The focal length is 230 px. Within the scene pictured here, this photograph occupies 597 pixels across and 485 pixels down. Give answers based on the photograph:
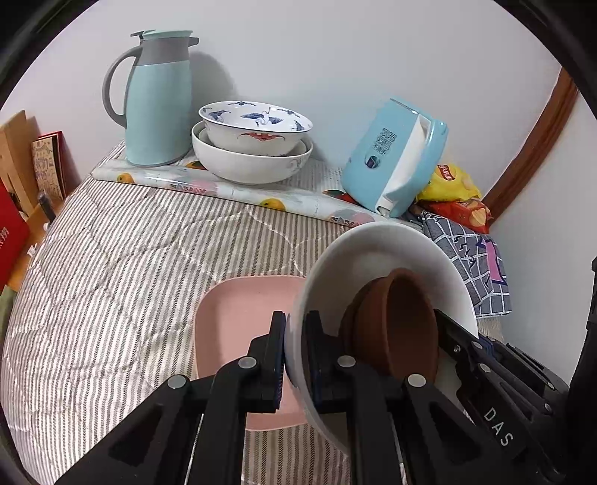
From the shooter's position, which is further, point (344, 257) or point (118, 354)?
point (118, 354)

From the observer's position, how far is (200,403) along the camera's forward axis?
6.2 centimetres

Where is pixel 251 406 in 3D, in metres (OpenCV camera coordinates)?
(-0.015, 0.050, 0.065)

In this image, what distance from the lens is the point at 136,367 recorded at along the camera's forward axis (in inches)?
6.66

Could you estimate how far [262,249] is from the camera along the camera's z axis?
292 mm

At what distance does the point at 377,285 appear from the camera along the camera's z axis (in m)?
0.102

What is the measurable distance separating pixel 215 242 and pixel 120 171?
0.220 metres

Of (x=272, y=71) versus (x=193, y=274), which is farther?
(x=272, y=71)

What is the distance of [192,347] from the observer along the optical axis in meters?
0.201

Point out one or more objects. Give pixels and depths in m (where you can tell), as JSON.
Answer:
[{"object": "pink square plate", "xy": [239, 321], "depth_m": 0.218}, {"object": "blue-patterned bowl", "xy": [258, 127]}, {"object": "light-blue thermos jug", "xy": [157, 101], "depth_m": 0.236}, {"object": "white bowl", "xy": [246, 164], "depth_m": 0.272}, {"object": "small brown bowl", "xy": [396, 321], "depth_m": 0.126}]

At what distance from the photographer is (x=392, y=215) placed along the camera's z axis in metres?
0.382

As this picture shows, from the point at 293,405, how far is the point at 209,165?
1.012 feet

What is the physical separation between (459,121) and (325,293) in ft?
1.797

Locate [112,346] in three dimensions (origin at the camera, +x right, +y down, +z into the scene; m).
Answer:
(-0.190, 0.091, 0.170)

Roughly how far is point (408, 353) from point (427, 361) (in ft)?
0.043

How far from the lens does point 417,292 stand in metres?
0.121

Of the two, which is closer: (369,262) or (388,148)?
(369,262)

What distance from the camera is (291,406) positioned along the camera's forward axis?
0.591 ft
